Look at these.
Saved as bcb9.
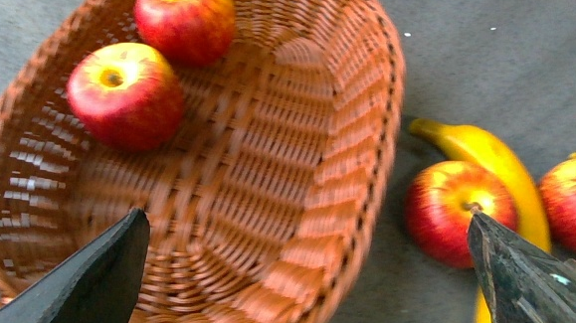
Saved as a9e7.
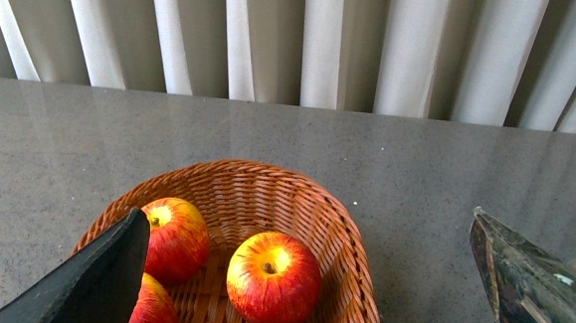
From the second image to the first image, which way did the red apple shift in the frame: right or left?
left
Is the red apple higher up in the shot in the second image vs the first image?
no
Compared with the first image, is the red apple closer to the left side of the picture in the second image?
no
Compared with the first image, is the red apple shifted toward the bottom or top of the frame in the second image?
bottom
